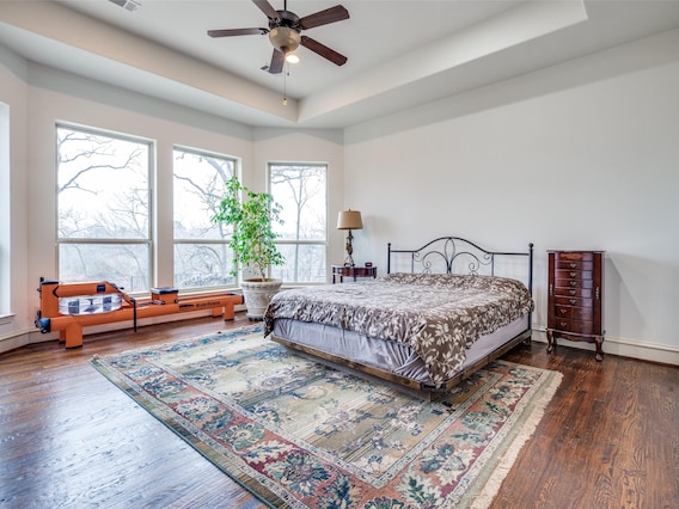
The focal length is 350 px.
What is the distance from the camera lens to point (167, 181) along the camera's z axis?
5029 mm

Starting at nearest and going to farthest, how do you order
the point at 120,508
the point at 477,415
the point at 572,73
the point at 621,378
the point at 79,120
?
the point at 120,508
the point at 477,415
the point at 621,378
the point at 572,73
the point at 79,120

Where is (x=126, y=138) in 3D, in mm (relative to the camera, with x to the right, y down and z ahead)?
(-2802, -1536, 4738)

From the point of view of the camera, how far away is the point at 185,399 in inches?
99.0

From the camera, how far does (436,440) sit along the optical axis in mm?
1953

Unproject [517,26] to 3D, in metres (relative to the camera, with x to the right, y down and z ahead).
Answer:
(1.72, -2.20, 3.30)

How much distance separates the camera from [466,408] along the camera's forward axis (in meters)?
2.32

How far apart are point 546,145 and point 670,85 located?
3.52 ft

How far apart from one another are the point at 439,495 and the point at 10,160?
15.7 ft

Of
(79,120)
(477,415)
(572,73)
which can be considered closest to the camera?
(477,415)

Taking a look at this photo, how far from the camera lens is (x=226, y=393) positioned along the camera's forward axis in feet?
8.56

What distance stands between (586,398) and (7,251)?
5387 mm

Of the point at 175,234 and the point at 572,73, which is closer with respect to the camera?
the point at 572,73

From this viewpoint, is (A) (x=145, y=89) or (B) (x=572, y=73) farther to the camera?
(A) (x=145, y=89)

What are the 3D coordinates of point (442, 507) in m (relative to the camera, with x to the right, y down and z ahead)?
(0.44, 1.06, 1.45)

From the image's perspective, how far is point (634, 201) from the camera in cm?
327

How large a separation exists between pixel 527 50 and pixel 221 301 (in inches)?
187

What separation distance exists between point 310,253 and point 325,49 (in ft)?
11.4

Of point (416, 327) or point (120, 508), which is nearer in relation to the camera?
point (120, 508)

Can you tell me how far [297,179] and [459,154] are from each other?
8.99 ft

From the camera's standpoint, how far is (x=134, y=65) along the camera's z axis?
155 inches

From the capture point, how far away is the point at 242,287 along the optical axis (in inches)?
210

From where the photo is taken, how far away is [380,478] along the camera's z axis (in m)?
1.64
